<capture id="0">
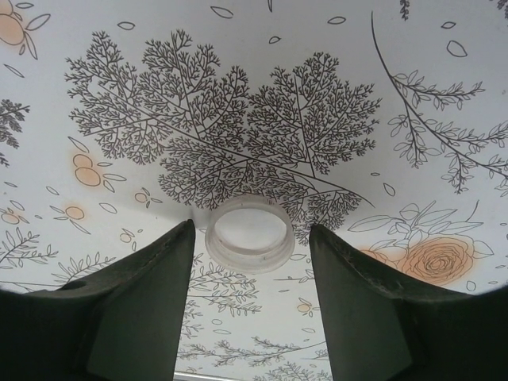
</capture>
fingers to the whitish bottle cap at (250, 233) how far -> 7 mm
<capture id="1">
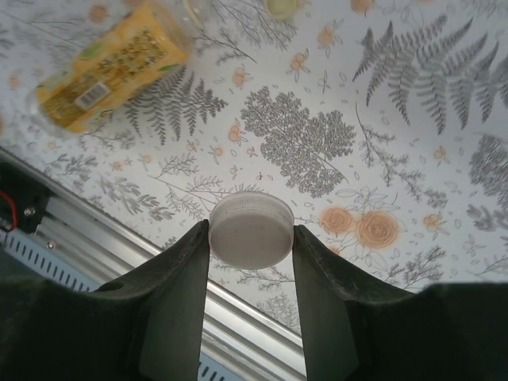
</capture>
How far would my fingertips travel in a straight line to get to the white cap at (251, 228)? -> 13 mm
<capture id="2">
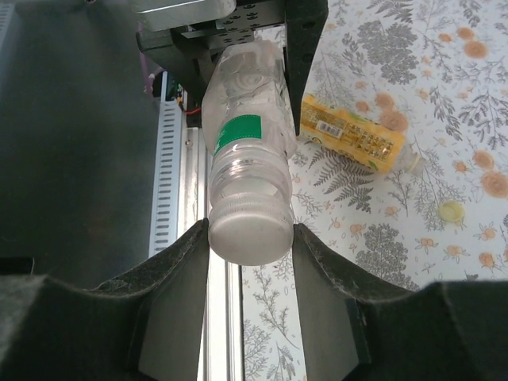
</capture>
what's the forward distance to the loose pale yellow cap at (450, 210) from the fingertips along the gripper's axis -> 183 mm
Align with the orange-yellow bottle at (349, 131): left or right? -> Right
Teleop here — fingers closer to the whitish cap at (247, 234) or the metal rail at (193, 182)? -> The whitish cap
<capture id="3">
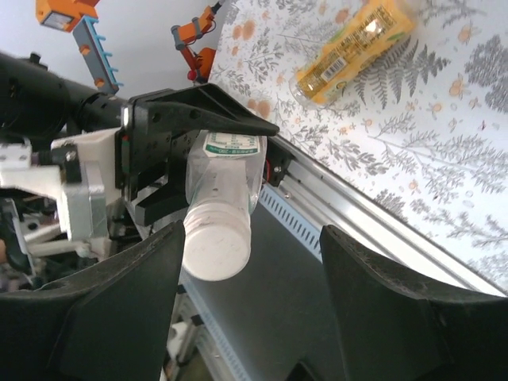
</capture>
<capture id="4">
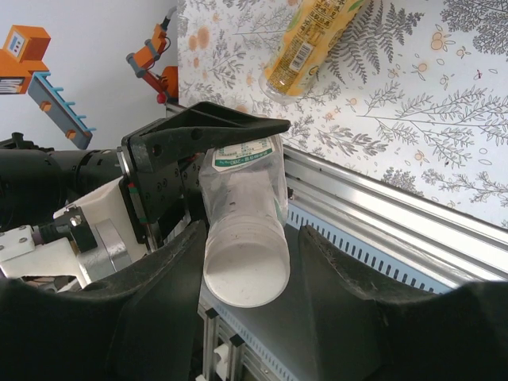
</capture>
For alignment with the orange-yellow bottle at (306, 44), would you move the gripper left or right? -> Right
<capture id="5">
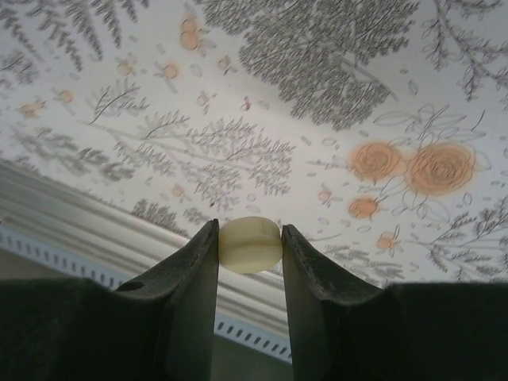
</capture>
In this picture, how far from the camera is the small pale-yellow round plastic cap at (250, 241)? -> 137 mm
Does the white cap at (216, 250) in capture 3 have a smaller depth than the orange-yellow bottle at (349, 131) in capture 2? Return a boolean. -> True
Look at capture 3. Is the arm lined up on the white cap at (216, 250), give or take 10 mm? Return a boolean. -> False
